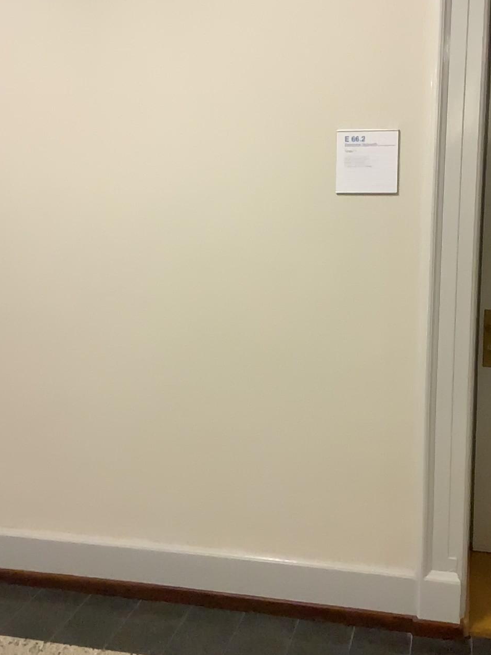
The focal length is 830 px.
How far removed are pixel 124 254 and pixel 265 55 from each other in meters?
0.88

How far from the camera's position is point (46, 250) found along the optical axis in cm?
315

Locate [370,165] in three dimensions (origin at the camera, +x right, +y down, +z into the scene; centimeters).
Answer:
(42, -55, 278)

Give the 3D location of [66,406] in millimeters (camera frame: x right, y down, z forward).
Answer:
(-684, 302, 3238)

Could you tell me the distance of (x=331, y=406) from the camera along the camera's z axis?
117 inches

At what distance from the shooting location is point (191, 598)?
3.17m

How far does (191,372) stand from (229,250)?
47cm

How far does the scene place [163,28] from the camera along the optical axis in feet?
9.49

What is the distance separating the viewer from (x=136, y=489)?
3218 millimetres

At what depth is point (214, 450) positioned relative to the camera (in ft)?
10.2

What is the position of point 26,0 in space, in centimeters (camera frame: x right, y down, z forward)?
(-80, -119, 301)

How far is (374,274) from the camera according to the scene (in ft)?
9.32

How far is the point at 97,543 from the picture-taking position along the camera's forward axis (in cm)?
328

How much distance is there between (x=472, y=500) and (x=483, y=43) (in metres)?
1.58

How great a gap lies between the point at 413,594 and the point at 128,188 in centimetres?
176

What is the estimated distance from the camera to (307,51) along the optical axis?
2.77 m

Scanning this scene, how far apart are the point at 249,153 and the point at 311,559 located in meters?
1.47
